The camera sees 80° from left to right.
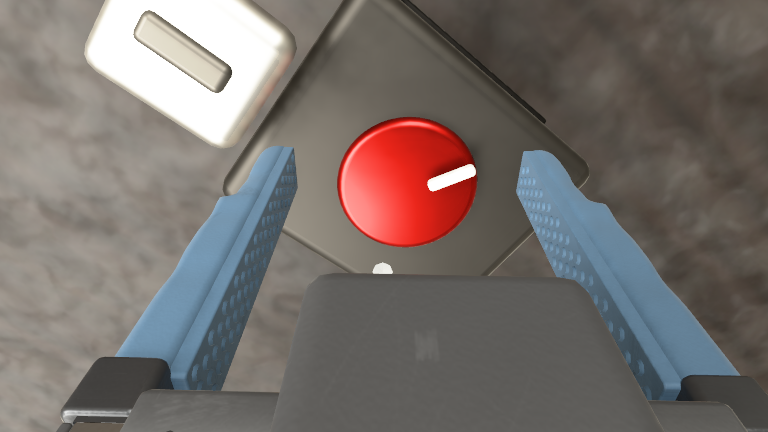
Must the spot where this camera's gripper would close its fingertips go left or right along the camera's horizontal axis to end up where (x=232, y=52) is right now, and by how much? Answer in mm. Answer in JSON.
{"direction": "left", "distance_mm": 62}

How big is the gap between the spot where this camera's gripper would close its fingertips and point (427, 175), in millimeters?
44

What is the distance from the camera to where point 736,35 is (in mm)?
318

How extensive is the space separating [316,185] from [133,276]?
0.266 metres

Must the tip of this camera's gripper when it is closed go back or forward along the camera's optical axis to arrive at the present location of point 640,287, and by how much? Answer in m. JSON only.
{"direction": "back", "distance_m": 0.069}

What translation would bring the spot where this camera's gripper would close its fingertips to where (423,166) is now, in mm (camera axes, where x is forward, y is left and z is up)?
(40, -9, 5)

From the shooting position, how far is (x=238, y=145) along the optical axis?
34.5 centimetres

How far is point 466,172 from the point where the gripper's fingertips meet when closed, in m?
0.043

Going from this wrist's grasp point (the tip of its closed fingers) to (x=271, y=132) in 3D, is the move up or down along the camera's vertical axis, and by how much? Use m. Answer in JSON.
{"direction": "up", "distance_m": 0.020}

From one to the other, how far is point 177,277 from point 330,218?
0.125 m

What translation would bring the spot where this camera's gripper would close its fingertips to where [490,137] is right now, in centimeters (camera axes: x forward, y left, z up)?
(3.9, -3.9, 1.8)

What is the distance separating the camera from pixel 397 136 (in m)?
0.201

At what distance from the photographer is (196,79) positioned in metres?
0.163

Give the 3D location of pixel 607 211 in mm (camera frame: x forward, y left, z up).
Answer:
(126, -61, 1)

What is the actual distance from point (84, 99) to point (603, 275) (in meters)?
0.358

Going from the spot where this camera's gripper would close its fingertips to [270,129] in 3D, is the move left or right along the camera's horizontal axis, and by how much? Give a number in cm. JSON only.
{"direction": "left", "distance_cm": 5.9}

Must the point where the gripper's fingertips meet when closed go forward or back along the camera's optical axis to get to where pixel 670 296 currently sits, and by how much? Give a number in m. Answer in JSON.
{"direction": "back", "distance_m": 0.071}

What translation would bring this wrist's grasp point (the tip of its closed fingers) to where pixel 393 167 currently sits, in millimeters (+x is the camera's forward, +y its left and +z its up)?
(40, 4, 5)

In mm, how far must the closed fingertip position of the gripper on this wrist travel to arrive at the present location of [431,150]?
41

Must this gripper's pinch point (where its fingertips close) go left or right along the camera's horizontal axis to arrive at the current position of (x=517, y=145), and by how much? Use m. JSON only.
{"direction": "right", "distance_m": 0.052}
